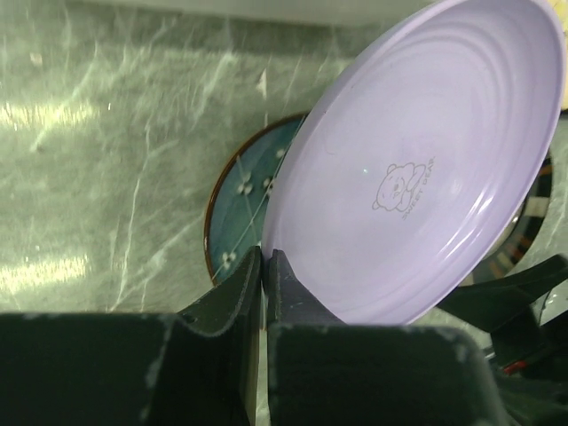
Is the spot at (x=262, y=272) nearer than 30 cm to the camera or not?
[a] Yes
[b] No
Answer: a
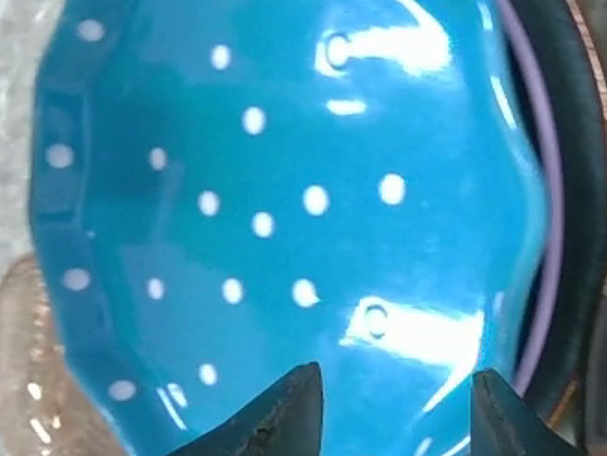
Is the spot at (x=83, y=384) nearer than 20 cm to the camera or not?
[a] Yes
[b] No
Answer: b
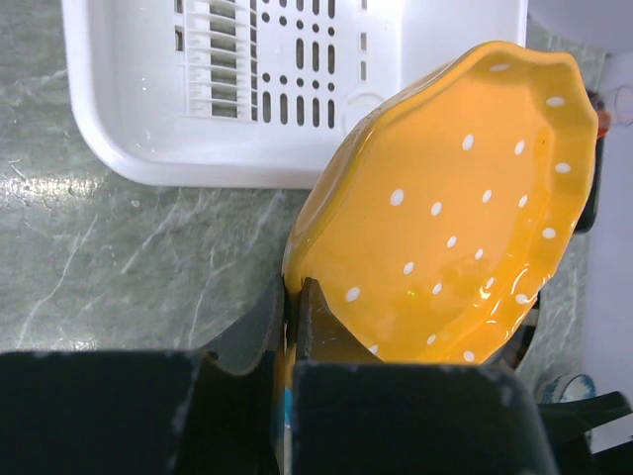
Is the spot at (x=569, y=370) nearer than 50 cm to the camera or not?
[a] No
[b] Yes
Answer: a
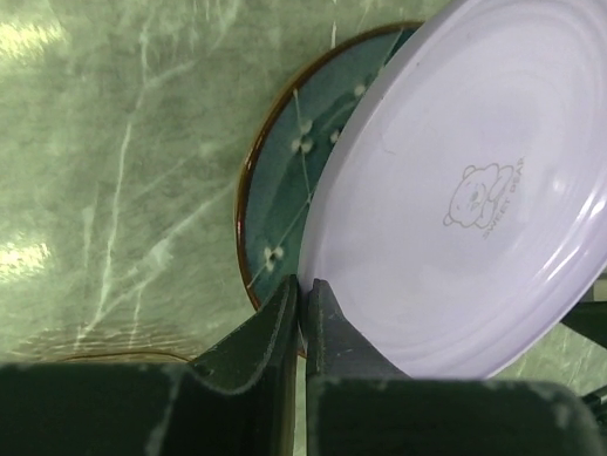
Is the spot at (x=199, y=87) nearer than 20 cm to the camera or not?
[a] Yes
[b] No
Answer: b
